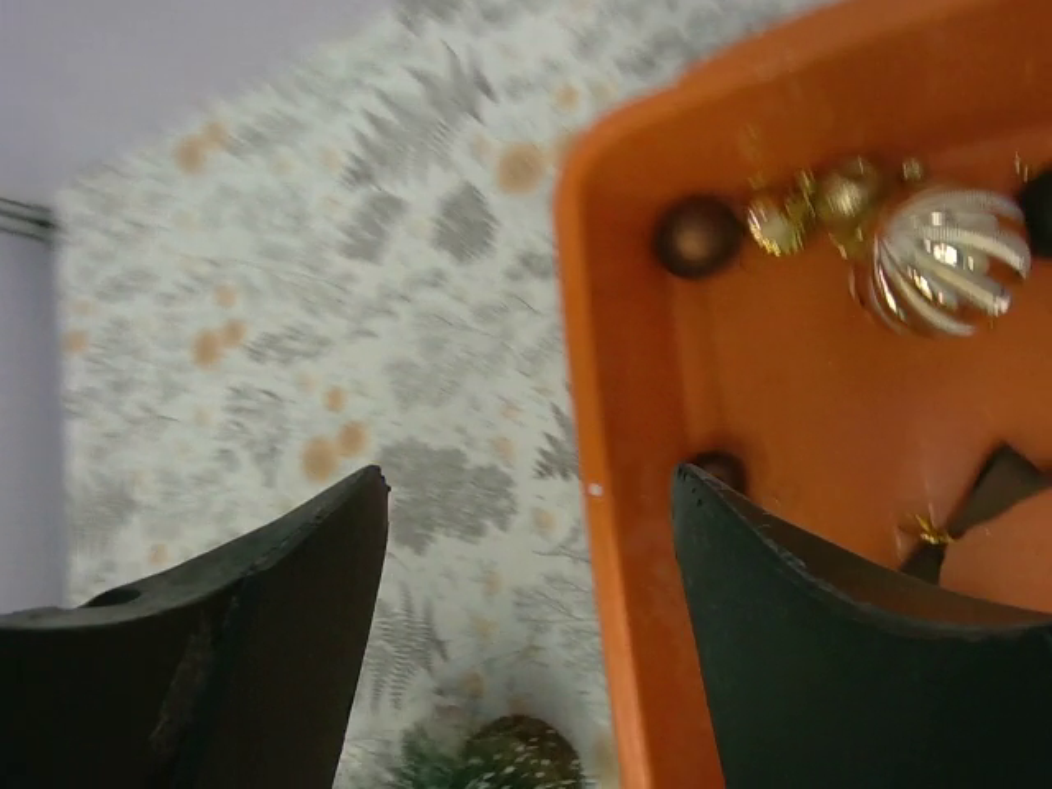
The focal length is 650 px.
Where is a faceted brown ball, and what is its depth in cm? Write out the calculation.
Location: (699, 234)
Edges: (666, 268), (727, 206)
Size in pixels = √((727 - 666)² + (268 - 206)²) = 87 px
Actual size ≈ 4.8 cm
Distance from the camera = focal length · actual size / size in pixels = 650 · 4.8 / 87 = 35.9 cm
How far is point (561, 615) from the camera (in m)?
0.436
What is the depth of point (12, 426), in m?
0.736
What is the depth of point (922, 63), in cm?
27.9
